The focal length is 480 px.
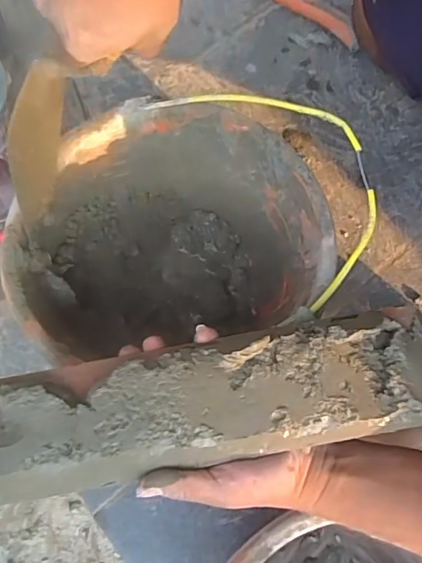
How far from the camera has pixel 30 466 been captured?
29.7 centimetres

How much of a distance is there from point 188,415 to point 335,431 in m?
0.097

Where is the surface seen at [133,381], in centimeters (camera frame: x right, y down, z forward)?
(-5.2, 6.7, 31.7)

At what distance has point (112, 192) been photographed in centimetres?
52.0

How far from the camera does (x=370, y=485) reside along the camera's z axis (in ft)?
1.043

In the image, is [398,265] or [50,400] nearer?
[50,400]

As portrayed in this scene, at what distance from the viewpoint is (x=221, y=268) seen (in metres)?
0.572

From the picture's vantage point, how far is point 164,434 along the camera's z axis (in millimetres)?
305

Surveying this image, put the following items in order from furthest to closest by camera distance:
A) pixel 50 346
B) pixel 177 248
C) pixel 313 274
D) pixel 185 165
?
pixel 177 248 > pixel 185 165 > pixel 313 274 > pixel 50 346

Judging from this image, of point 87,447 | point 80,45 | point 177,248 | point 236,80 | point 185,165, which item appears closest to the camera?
point 80,45

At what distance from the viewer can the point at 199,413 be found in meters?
0.312

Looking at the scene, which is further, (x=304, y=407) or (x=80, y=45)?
(x=304, y=407)

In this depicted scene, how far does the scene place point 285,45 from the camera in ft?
2.384

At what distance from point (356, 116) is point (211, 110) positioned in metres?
0.324

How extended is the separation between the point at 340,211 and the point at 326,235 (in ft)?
0.806

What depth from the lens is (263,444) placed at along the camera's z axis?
314 mm

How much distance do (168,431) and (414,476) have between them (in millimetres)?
159

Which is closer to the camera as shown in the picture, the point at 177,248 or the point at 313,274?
the point at 313,274

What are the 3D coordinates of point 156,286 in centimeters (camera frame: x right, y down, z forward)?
(-6.5, 0.6, 56.3)

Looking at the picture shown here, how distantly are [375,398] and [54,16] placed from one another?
11.72 inches

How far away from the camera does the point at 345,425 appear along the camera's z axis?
320 mm

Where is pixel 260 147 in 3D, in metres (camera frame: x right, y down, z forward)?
(0.045, -0.124, 0.463)

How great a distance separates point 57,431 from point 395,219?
1.706ft
